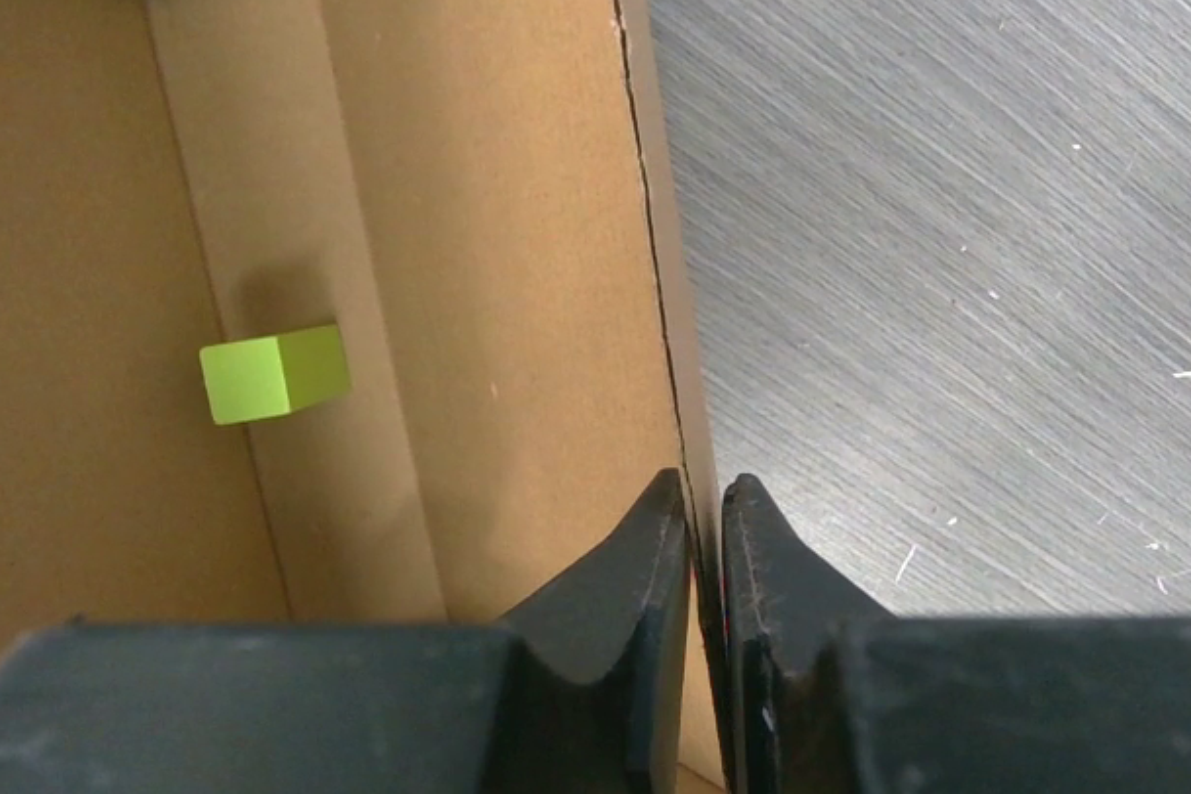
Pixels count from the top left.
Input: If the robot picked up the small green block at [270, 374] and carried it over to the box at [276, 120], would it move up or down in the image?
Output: up
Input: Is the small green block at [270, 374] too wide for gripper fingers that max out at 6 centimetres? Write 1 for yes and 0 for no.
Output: 0
